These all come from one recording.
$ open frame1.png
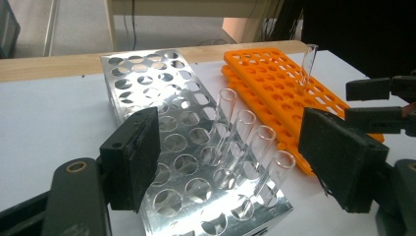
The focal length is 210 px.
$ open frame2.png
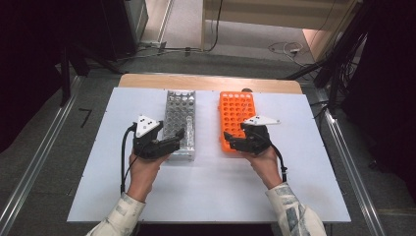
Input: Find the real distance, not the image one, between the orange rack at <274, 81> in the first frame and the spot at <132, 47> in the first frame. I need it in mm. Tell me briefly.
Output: Around 1608 millimetres, point to point.
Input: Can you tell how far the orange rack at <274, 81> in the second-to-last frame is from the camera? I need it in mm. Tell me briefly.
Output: Estimated at 327 millimetres.
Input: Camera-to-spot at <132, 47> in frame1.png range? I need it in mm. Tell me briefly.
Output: About 1689 millimetres from the camera.
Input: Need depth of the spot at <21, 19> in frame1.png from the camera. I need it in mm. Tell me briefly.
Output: It's 1794 millimetres away.
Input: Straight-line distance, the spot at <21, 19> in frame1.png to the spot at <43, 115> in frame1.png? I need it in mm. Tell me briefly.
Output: Roughly 2203 millimetres.
